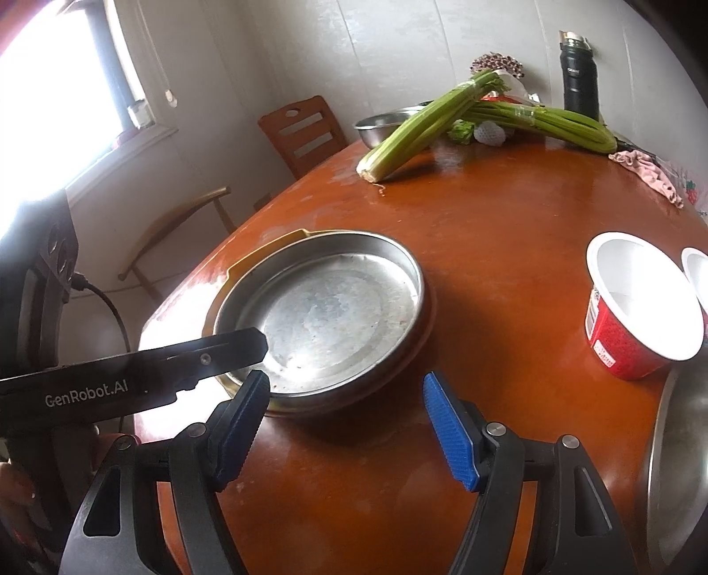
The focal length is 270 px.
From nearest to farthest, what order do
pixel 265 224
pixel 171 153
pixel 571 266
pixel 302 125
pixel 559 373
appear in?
pixel 559 373 → pixel 571 266 → pixel 265 224 → pixel 171 153 → pixel 302 125

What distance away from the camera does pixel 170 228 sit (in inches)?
31.13

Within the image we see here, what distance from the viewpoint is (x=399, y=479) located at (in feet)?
0.398

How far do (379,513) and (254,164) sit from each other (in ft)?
4.339

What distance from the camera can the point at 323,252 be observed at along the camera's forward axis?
0.206 m

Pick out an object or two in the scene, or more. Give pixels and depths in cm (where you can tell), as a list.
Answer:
- red cup [637,305]
- steel plate [328,305]: 17.9 cm
- yellow dish [266,248]
- pink cloth [651,173]

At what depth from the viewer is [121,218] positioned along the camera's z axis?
651 mm

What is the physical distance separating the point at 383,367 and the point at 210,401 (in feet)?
0.485

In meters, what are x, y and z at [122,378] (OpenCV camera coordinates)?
(-0.072, 0.024, 0.062)

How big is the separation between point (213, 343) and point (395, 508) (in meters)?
0.122

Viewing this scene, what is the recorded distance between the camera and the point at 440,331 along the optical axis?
179mm

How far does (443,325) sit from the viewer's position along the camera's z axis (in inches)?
7.15

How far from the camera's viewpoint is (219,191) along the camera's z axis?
810 millimetres

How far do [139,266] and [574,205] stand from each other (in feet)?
3.646

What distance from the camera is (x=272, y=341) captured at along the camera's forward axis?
0.570 feet

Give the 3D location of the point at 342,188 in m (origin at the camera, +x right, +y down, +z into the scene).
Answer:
(-0.010, -0.177, 0.396)

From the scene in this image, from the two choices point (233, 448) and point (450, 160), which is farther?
point (450, 160)

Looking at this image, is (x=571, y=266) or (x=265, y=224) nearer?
(x=571, y=266)
